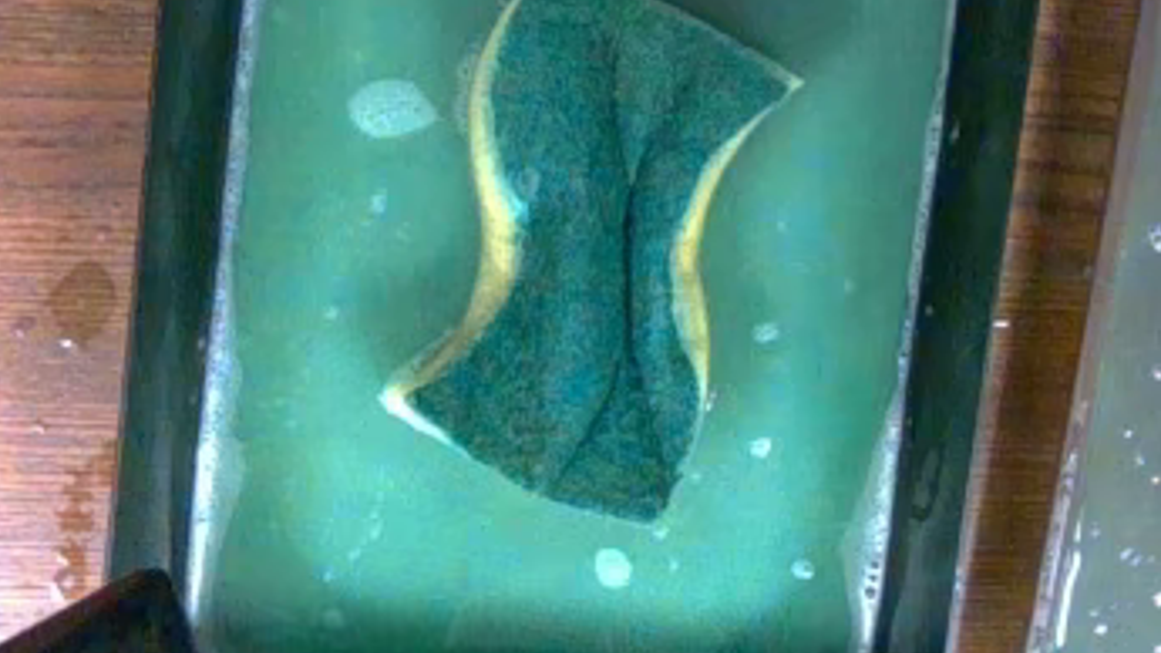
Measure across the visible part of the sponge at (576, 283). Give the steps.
True size ≈ 11.8 cm
Edges: (518, 482), (659, 1)
Size in pixels = √((659 - 518)² + (482 - 1)²) = 501 px
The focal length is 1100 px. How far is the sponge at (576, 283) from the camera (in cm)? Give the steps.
Distance = focal length · true size / size in pixels = 1100 · 11.8 / 501 = 25.9 cm
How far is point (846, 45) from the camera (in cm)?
28.1
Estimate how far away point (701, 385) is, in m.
0.267
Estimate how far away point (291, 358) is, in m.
0.266
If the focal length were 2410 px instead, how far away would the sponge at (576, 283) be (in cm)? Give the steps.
Distance = focal length · true size / size in pixels = 2410 · 11.8 / 501 = 56.8 cm
